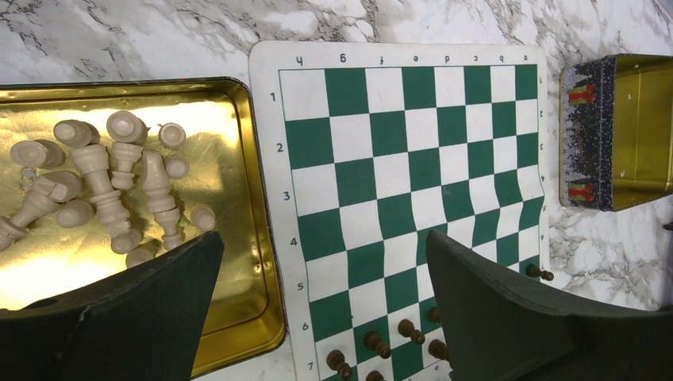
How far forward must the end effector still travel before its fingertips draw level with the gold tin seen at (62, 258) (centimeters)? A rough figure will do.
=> Around 2 cm.
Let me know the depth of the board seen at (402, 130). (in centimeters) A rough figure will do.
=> Around 31 cm.
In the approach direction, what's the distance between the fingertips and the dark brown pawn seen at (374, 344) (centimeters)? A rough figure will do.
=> Around 1 cm.
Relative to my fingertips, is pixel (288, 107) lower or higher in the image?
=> Higher.
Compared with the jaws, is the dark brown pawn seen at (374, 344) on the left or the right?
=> Right.
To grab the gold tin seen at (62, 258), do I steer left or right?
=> Left.
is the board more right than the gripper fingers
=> Yes.
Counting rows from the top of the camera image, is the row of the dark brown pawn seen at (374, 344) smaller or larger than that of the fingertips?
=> Larger.
